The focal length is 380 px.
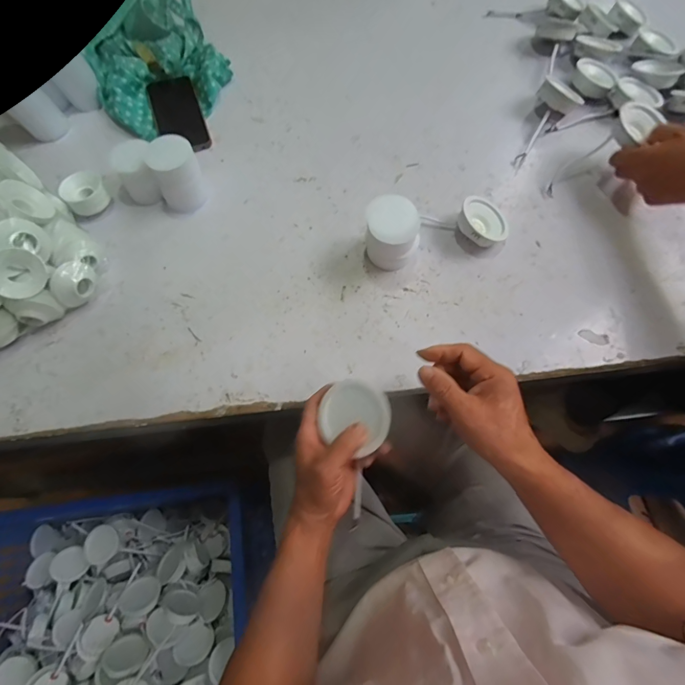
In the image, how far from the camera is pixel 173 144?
49.9cm

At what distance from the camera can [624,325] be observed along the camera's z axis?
1.512 ft

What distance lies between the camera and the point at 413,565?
358 mm

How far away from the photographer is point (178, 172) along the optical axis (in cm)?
49.6

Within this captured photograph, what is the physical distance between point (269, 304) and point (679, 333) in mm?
500

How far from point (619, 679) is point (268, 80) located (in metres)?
0.819

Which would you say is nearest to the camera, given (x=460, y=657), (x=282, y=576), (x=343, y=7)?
(x=460, y=657)

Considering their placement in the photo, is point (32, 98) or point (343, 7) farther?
point (343, 7)

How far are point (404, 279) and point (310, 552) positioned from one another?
13.10 inches

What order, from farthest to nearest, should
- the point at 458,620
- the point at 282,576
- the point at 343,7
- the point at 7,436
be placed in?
1. the point at 343,7
2. the point at 7,436
3. the point at 282,576
4. the point at 458,620

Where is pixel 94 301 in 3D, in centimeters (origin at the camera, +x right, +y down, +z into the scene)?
(-32.6, -5.4, 50.4)

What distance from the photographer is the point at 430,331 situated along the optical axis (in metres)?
0.475

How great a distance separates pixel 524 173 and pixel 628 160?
0.405 feet

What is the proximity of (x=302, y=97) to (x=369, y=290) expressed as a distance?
15.04 inches

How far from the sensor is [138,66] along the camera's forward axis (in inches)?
24.74

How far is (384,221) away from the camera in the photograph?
0.439 meters

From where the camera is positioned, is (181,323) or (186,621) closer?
(181,323)

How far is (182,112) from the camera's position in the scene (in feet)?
2.019

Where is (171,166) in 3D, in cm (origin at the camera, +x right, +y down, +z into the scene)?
(-21.9, -22.5, 49.1)

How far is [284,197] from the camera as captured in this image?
0.561 metres

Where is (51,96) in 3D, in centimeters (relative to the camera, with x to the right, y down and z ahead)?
(-46.3, -39.2, 61.0)

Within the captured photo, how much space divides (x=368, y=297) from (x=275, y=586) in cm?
32.7

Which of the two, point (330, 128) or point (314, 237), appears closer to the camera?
point (314, 237)
